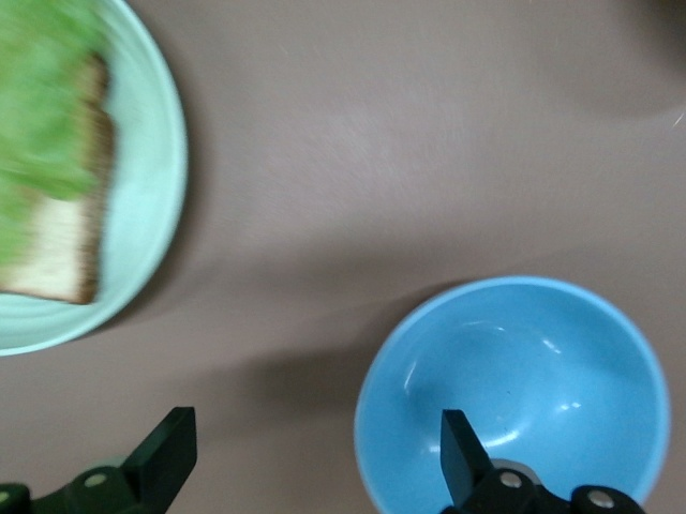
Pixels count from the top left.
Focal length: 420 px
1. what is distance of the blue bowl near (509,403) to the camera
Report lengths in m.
~0.219 m
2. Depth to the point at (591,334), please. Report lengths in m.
~0.192 m
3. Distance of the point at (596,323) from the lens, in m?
~0.186 m
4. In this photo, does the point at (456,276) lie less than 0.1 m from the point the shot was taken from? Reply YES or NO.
NO
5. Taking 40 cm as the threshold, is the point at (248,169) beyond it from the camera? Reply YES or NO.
NO
